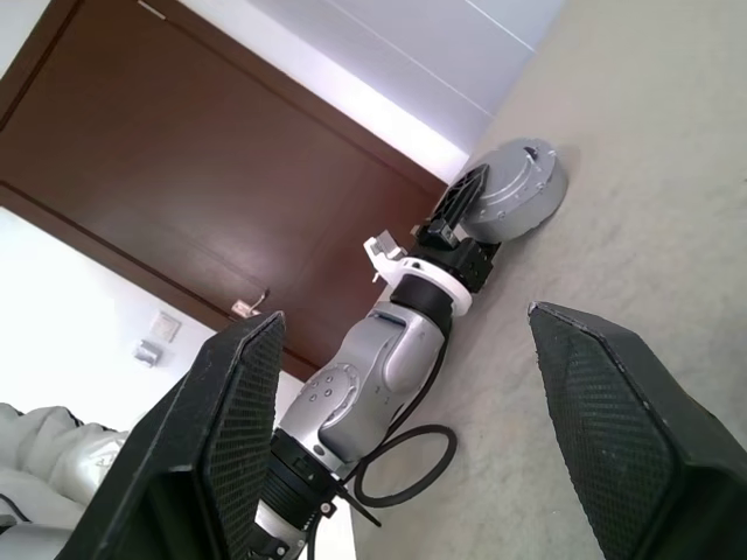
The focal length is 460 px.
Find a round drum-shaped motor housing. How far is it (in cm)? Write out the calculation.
Position in the image: (528, 181)
Opposite edges: (461, 219), (558, 162)
Size in pixels = √((558 - 461)² + (219 - 162)²) = 113 px
Physical size ≈ 7.8 cm
Distance = focal length · physical size / size in pixels = 460 · 7.8 / 113 = 31.8 cm
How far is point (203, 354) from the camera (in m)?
0.08
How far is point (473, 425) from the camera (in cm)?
25.6
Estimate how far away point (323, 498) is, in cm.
28.8
